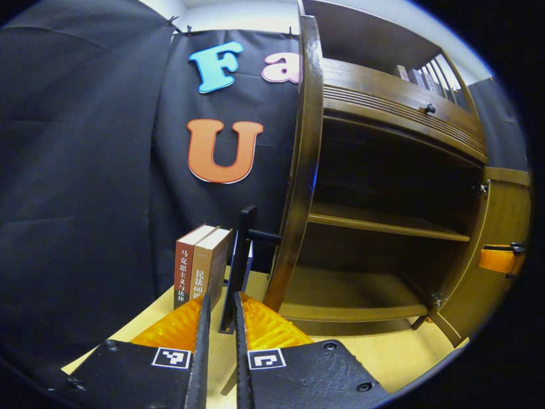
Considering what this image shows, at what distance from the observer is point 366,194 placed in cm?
70.0

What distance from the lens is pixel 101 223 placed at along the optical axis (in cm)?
49.9

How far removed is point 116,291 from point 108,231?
0.288 meters

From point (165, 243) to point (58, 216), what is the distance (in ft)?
1.641

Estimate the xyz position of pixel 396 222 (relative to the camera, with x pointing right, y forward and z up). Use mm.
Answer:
(303, 439, -47)

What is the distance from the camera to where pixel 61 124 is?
29.4cm

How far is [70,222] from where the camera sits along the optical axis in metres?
0.386

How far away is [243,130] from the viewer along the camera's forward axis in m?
0.776

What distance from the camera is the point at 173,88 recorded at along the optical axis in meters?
0.664

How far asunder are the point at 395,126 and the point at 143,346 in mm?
465

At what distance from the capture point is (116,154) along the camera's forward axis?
0.516m

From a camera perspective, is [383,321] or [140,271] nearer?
[383,321]

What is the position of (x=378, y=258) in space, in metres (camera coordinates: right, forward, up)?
(0.442, 0.752, -0.240)

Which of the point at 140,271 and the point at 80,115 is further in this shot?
the point at 140,271

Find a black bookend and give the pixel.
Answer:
[241,267]

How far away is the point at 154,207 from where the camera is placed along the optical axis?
0.758 m

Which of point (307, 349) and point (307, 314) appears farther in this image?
point (307, 314)

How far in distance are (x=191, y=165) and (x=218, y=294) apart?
0.556 m
